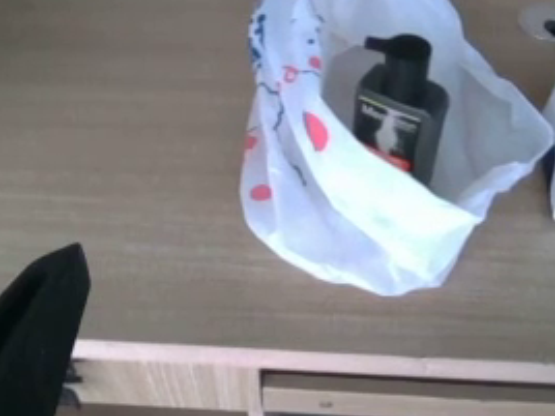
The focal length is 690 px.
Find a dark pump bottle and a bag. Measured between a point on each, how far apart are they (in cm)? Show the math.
Dark pump bottle: at (398, 96), depth: about 46.0 cm
Bag: at (353, 220), depth: about 45.7 cm
Difference in the image plane: about 8.9 cm
Depth difference = 46.0 - 45.7 = 0.3 cm
Straight-line distance = sqrt(difference in the image plane^2 + depth difference^2) = sqrt(8.9^2 + 0.3^2) = 8.9 cm
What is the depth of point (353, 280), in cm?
45.8
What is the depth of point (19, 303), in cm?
10.3
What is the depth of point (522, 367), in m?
0.46
